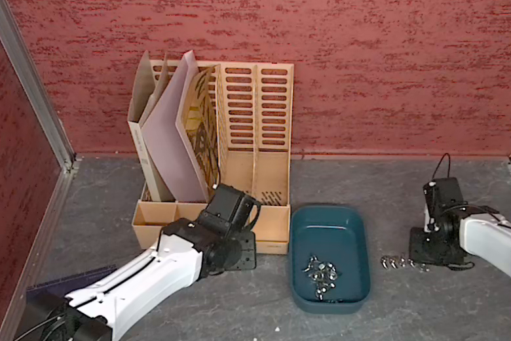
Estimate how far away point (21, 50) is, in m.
1.006
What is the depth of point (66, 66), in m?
1.063
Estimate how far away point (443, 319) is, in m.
0.959
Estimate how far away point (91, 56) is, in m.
1.044
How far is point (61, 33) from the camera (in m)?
0.999
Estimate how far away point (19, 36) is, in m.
0.996
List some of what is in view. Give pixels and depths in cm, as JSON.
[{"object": "teal plastic storage tray", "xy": [329, 245], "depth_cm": 104.5}, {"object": "brown cardboard folder", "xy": [149, 78], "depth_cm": 105.4}, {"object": "beige plastic file organizer", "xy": [255, 98], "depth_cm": 111.4}, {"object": "pink paper folder", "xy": [184, 177], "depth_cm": 104.1}, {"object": "patterned gold black booklet", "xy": [204, 111], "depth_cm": 107.0}]
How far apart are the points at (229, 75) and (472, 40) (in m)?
0.529
